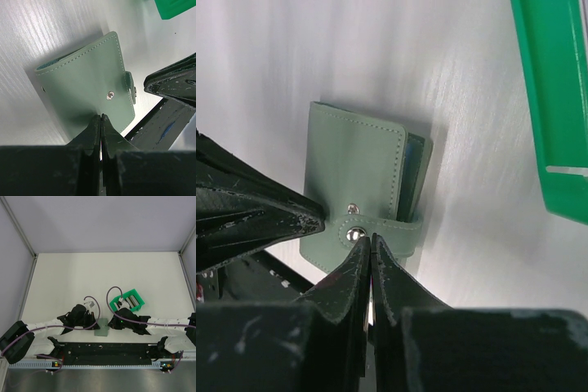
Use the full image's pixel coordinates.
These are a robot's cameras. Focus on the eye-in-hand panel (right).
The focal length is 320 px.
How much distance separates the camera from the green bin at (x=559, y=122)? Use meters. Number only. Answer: 0.098
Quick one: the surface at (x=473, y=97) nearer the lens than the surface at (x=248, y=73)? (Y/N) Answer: Y.
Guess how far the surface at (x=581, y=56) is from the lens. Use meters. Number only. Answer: 0.083
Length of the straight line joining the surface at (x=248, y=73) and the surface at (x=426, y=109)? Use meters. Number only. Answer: 0.154
